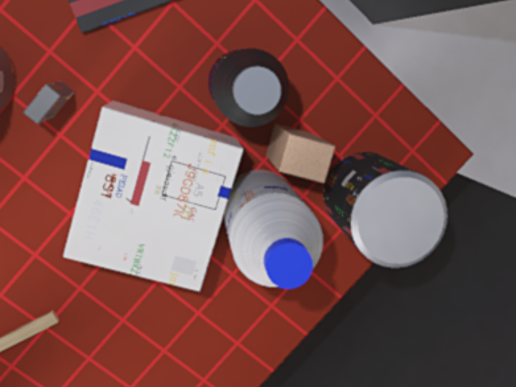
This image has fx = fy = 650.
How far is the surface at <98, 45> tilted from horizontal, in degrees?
0
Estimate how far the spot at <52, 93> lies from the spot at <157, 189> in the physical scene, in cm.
10
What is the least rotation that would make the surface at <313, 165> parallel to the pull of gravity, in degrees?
90
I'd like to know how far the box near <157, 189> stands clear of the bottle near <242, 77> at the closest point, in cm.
2
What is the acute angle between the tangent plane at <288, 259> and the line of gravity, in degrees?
90
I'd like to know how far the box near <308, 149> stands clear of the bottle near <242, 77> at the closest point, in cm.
2
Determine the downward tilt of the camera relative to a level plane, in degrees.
77
